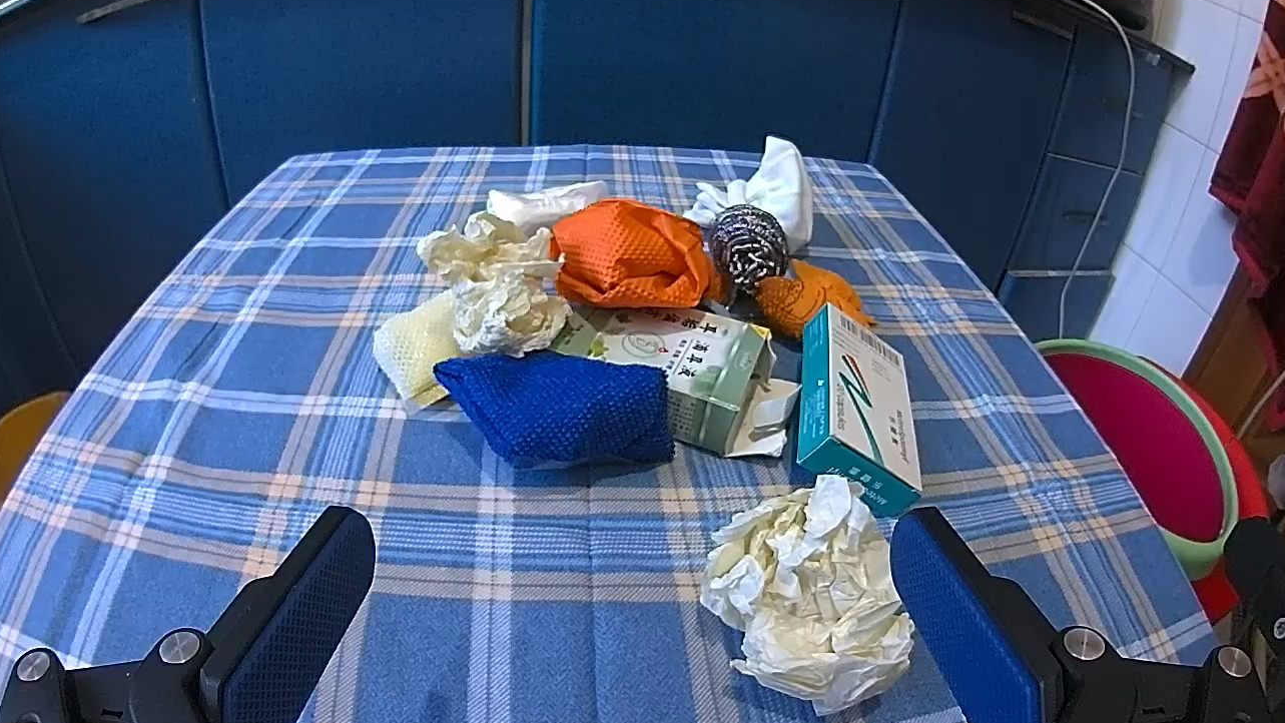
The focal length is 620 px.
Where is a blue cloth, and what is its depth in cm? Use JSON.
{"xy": [549, 410], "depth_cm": 21.0}
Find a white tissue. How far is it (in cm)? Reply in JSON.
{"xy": [799, 573], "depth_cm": 15.1}
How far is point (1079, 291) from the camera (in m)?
1.072
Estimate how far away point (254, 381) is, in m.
0.254
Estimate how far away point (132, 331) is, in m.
0.269
